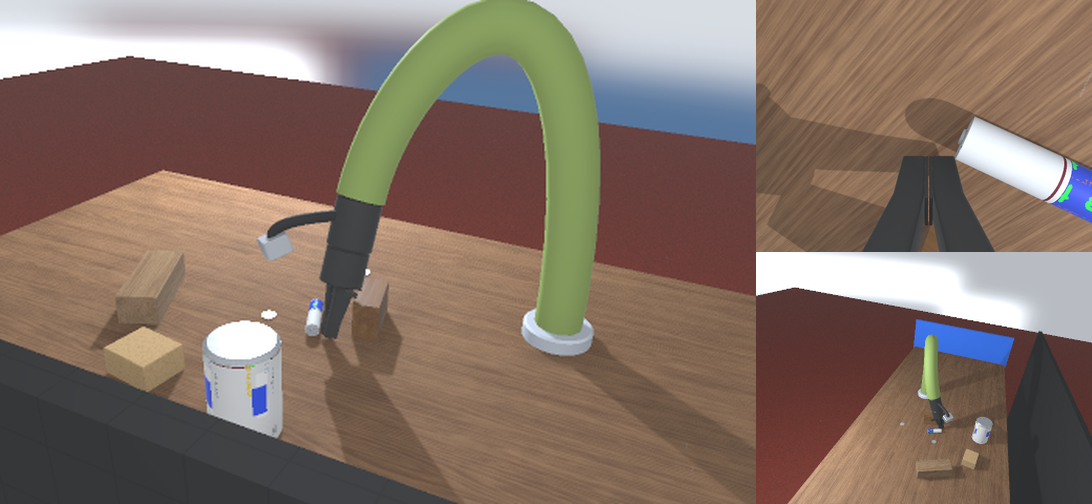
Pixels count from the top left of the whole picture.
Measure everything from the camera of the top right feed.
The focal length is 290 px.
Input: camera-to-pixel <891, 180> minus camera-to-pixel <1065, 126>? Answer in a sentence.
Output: The offset in depth of pixel <891, 180> relative to pixel <1065, 126> is 1.0 in.
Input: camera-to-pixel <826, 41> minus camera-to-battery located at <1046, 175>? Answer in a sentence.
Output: The offset in depth of pixel <826, 41> relative to the battery located at <1046, 175> is 0.9 in.
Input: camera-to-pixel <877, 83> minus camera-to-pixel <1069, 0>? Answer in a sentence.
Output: The offset in depth of pixel <877, 83> relative to pixel <1069, 0> is 1.0 in.
